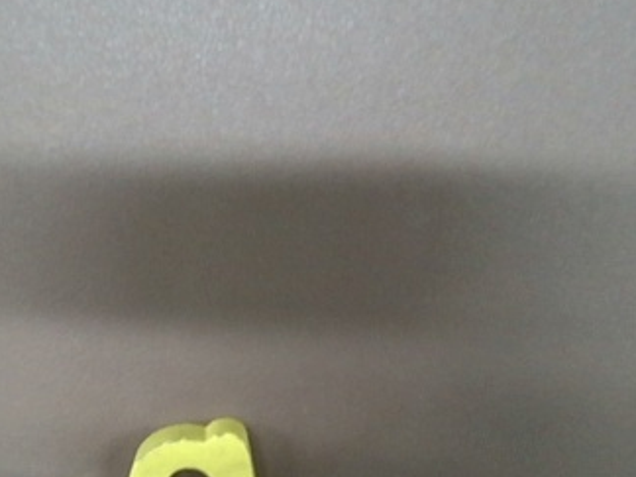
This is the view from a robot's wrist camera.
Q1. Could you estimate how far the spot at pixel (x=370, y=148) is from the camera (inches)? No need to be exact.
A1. 6

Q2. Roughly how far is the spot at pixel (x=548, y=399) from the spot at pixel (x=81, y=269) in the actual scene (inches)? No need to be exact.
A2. 4

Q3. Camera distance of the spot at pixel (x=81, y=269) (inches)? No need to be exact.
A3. 6

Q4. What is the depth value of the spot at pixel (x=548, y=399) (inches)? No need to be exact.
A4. 6

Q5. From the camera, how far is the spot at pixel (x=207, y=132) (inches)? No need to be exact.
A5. 5

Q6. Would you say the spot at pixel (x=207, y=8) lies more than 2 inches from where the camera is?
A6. Yes

